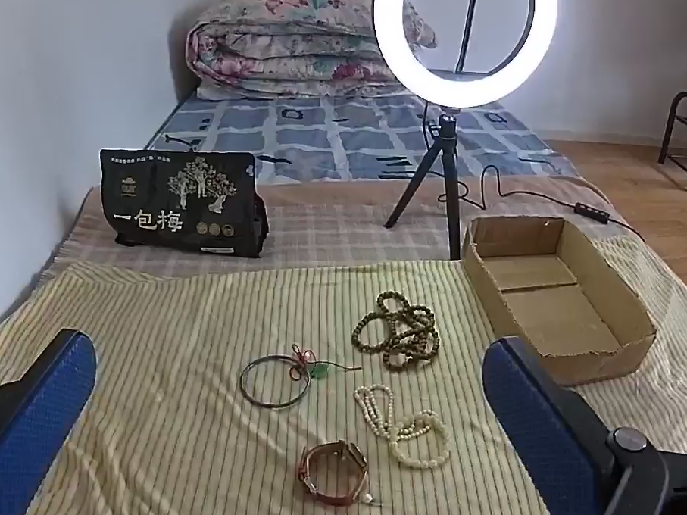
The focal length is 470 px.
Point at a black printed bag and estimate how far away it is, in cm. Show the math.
Pixel: (196, 202)
Edges: (182, 249), (186, 152)
Size in pixels = √((186 − 182)² + (249 − 152)²) = 97 px
Real size ≈ 13.9 cm
Depth = focal length × real size ÷ size in pixels = 470 × 13.9 ÷ 97 = 67.4 cm
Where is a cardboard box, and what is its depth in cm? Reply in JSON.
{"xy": [541, 281], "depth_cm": 55.5}
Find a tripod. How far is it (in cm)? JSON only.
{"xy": [444, 144], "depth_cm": 61.1}
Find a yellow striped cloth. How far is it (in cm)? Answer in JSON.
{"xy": [170, 510], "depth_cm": 32.3}
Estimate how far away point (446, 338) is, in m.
0.49
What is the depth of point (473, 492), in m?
0.32
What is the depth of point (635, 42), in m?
1.65
